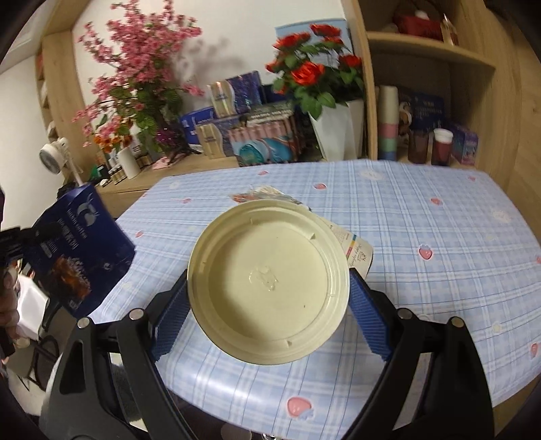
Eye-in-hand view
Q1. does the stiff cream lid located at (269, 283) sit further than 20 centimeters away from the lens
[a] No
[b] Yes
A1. a

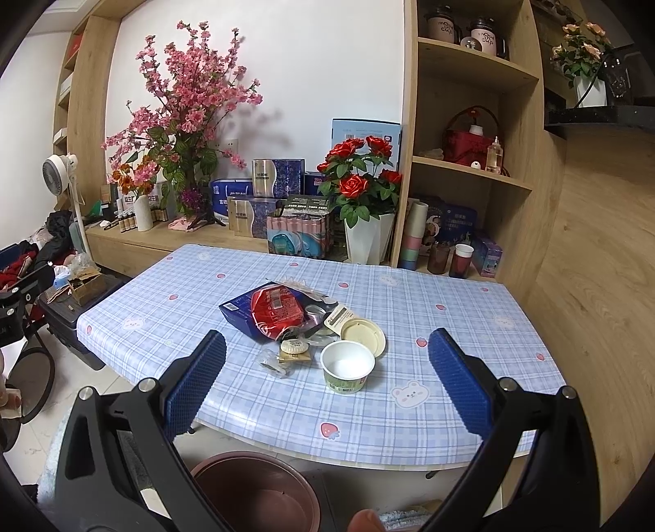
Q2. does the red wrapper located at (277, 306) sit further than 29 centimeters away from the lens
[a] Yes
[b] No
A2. a

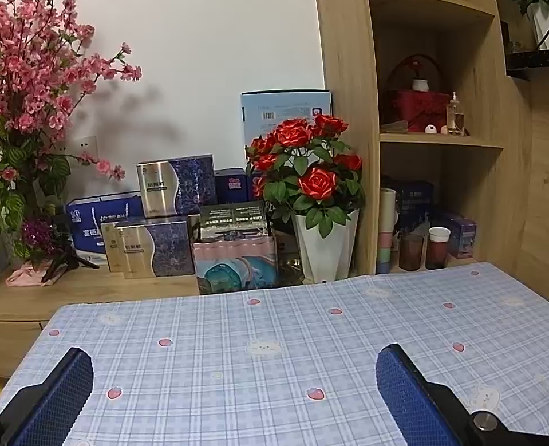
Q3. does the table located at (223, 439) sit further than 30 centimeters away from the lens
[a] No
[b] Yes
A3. b

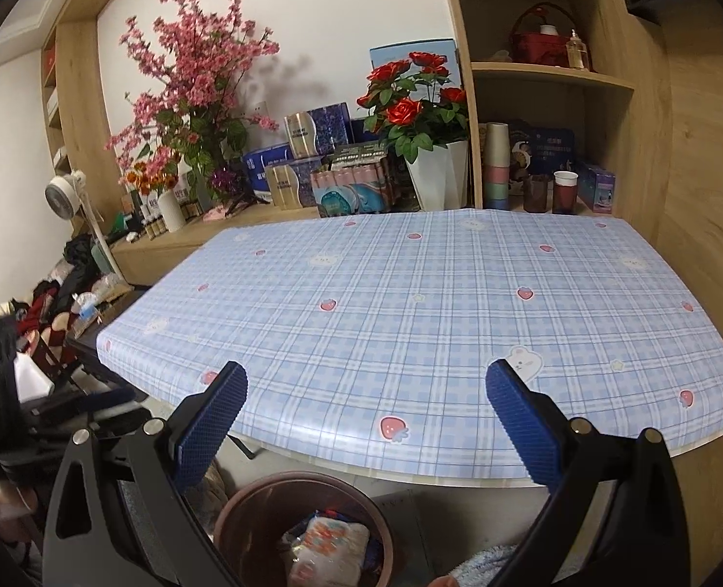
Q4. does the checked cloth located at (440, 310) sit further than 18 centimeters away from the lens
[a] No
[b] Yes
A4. b

